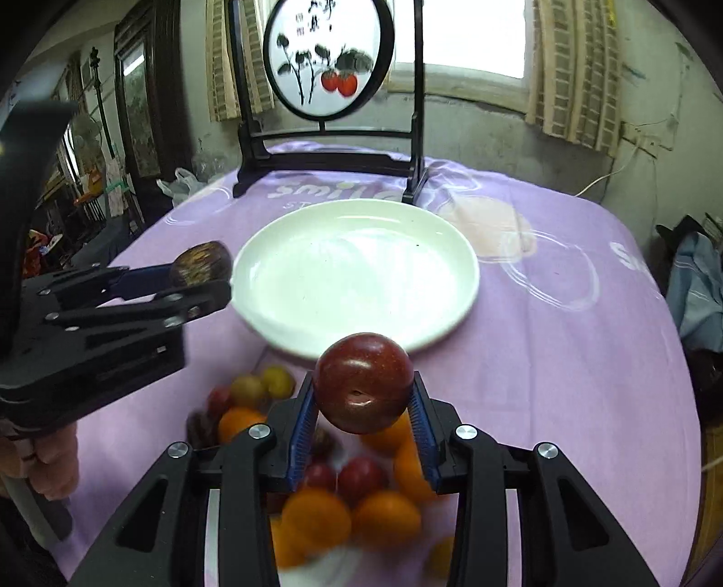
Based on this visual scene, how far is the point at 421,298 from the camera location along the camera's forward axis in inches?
10.74

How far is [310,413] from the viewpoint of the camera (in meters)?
0.10

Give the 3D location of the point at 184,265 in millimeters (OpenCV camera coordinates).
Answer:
(-108, -18, 146)

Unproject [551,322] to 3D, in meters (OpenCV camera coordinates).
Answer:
(0.195, 0.027, 0.240)

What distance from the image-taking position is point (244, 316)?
0.739ft

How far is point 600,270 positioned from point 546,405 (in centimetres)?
24.0

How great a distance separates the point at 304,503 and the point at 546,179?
116.3 cm

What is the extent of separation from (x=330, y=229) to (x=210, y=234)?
0.20 metres

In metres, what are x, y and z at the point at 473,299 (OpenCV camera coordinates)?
(0.097, 0.005, 0.229)

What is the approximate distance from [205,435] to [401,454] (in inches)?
5.32

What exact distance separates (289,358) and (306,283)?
0.305 feet

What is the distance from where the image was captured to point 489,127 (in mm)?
806

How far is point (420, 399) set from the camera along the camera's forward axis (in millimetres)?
95

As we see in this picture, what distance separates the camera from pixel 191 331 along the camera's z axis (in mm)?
260

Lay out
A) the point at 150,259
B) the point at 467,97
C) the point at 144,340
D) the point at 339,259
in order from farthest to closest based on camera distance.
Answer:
the point at 467,97, the point at 150,259, the point at 339,259, the point at 144,340

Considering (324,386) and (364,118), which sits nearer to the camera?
(324,386)

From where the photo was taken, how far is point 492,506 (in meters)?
0.04

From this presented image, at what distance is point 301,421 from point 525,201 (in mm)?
485

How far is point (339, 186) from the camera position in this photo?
0.47m

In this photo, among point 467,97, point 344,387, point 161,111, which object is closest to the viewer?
point 344,387

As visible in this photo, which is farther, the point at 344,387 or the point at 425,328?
the point at 425,328

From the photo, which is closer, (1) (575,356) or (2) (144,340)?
(2) (144,340)

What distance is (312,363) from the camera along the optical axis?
0.23 meters
